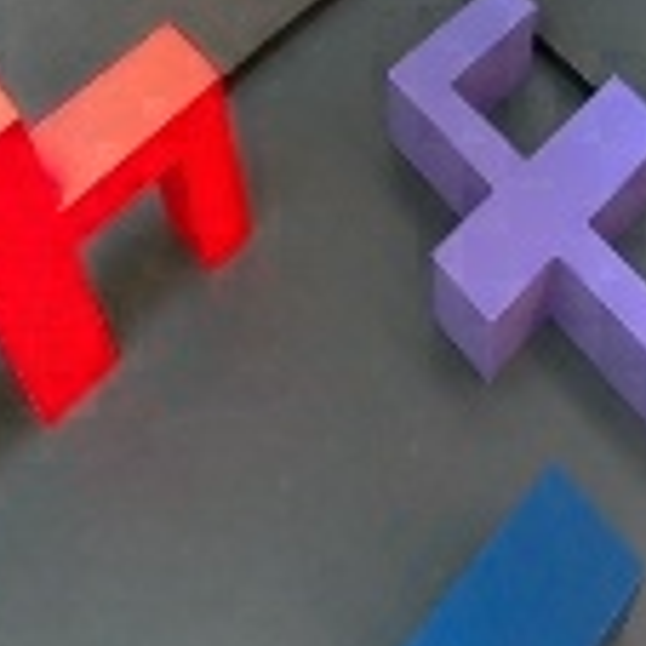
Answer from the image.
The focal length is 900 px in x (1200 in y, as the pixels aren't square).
(1) Estimate the real-world distance between the purple cross block seen at (563,220) and point (580,403). [cm] Round it.
Solution: Looks like 5 centimeters.
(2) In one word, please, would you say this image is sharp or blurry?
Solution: Blurry
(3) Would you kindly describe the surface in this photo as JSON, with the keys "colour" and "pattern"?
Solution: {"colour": "grey", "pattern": "mostly plain, with a dark line near the top"}
(4) Point (603,191) to point (408,620), how far, in cm? Round it.
Solution: I'd say 13 centimeters.
(5) Tell me which of point (191,374) and point (534,631) is more distant from the lens.
Solution: Point (191,374), I'd say.
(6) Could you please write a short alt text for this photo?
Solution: Colourful angular blocks lie spread out, each partly cut off by the edge of the frame.
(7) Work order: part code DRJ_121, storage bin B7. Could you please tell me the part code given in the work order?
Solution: Part code DRJ_121
